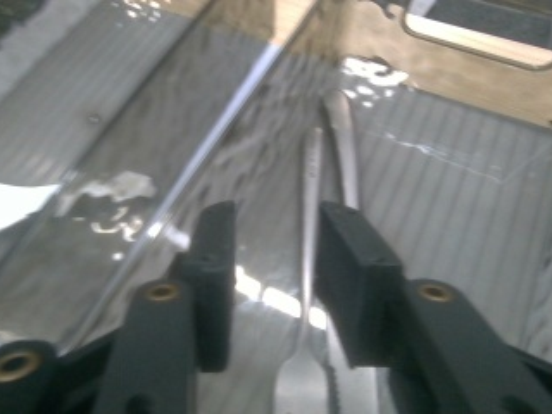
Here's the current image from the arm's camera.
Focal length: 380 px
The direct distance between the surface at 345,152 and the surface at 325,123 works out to 2.8 cm.
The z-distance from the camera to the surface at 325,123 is 23.9 cm.
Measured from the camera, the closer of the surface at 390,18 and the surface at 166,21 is the surface at 390,18.
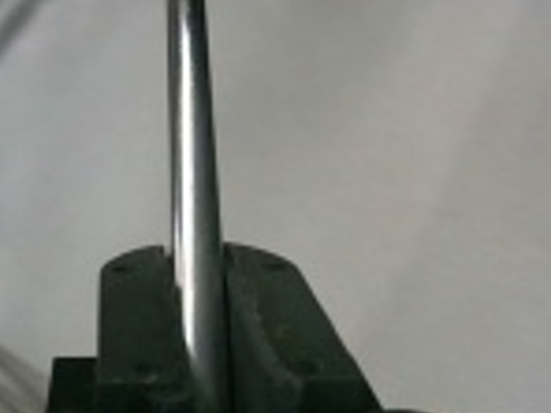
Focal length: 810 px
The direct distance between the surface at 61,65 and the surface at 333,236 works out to 9.1 cm.
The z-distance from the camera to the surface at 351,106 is 22.2 cm.
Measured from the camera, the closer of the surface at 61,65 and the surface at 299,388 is the surface at 299,388.
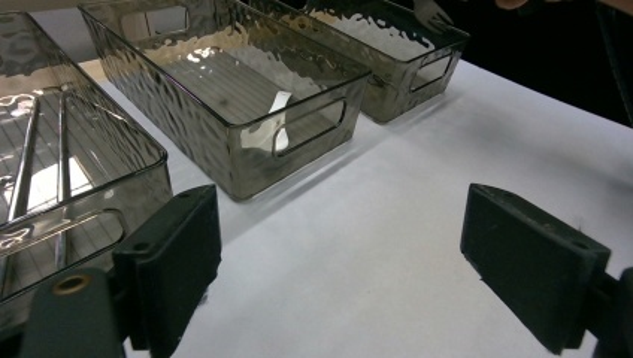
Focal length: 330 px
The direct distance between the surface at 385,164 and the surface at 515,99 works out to 28.4 cm.
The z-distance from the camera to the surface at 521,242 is 7.6 cm.
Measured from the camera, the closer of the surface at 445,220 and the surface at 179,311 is the surface at 179,311.
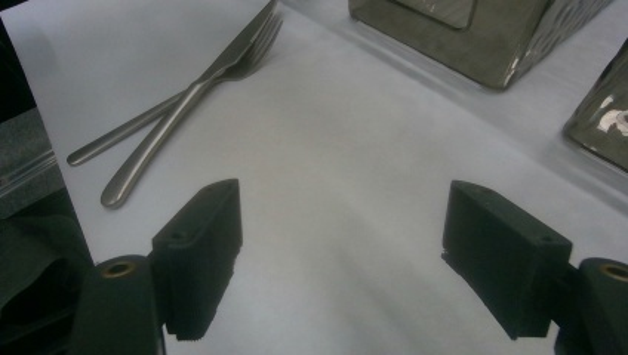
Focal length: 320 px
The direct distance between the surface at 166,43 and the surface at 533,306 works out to 33.4 cm.
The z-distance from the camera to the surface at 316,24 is 28.5 cm.
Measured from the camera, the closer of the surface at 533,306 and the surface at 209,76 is the surface at 533,306.
